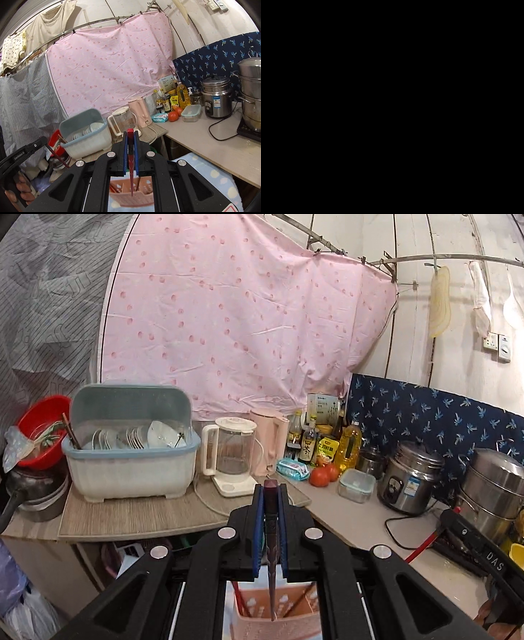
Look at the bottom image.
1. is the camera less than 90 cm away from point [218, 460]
yes
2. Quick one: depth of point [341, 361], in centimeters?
about 111.9 cm
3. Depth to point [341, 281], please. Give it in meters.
about 0.922 m
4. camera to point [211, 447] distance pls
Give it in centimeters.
about 69.6 cm
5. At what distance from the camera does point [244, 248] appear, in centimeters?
about 66.7 cm
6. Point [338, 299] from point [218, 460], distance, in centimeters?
about 96.8 cm
